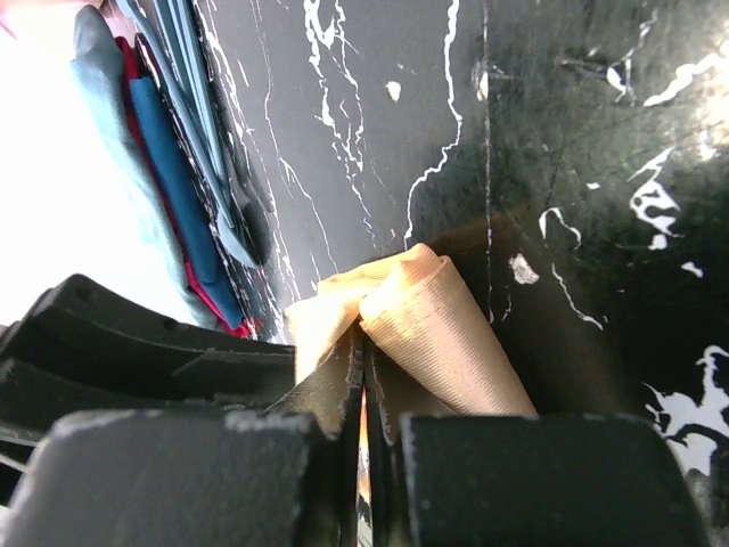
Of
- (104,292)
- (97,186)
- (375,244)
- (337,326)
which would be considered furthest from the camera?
(97,186)

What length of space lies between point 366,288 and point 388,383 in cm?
2.9

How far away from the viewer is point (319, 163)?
0.492 feet

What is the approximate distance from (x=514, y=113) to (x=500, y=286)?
37 mm

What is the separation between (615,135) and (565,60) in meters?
0.013

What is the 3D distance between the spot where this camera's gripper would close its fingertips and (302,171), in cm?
6.6

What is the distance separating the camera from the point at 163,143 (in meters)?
0.367

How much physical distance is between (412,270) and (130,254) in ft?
2.202

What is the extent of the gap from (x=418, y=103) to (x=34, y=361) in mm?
146

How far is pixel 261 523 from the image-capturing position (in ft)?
0.109

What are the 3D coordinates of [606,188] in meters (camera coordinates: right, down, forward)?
(0.035, -0.013, 0.066)

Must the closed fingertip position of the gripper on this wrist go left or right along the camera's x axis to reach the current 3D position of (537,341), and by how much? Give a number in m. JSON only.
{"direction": "right", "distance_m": 0.037}

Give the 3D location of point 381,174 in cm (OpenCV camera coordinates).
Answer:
(0.3, -2.8, 11.9)

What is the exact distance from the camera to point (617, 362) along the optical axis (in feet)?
0.254

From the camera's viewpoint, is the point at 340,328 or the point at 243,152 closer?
the point at 340,328

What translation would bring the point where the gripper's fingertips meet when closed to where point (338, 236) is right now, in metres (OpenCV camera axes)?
(-0.009, -0.034, 0.012)

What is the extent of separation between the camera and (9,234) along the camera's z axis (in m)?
0.571

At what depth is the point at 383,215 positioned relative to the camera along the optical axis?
12.7 centimetres

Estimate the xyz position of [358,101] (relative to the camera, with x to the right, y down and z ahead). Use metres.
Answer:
(-0.003, -0.045, 0.114)

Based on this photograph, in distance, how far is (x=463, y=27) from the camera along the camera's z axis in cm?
7.6

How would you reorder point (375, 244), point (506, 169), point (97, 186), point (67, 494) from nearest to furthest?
point (67, 494) < point (506, 169) < point (375, 244) < point (97, 186)

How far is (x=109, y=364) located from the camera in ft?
0.532

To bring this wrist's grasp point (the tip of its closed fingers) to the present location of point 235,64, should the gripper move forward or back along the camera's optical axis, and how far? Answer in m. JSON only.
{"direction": "forward", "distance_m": 0.031}

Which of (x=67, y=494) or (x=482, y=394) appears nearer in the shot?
(x=67, y=494)

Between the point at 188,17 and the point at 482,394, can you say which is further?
the point at 188,17

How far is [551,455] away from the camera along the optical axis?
32 mm
